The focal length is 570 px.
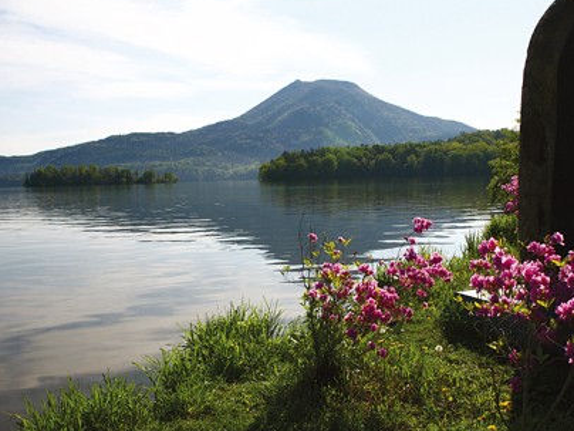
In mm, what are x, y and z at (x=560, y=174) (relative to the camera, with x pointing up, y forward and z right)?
(556, 7530, 3701)

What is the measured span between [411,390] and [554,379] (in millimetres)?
1802

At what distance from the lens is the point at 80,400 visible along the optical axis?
6.26 metres

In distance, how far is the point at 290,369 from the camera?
22.8 feet

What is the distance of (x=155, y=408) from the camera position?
6597 mm

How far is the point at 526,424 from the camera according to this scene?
201 inches

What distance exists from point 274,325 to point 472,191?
62.2 m

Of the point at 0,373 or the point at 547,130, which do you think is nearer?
the point at 547,130

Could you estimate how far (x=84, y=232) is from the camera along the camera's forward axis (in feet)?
108

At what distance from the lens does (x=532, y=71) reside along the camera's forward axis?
25.6 ft

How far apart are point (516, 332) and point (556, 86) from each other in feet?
10.8

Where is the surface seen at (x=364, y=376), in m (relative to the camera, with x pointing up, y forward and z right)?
(-1.93, 6.77, 0.93)

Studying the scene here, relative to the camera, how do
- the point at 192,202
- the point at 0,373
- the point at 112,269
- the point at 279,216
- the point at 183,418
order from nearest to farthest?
the point at 183,418 < the point at 0,373 < the point at 112,269 < the point at 279,216 < the point at 192,202

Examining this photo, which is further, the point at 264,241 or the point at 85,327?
the point at 264,241

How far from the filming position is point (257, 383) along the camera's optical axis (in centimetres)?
726

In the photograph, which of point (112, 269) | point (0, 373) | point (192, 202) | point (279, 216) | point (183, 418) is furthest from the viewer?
point (192, 202)

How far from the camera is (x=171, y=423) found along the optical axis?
623 cm

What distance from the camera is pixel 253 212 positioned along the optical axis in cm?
4632

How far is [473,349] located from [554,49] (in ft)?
14.1

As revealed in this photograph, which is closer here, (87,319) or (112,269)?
(87,319)

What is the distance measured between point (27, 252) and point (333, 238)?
43.9 feet

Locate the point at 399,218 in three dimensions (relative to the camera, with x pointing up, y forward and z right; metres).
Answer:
(-0.19, 36.31, 7.30)

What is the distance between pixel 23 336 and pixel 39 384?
3.18 m
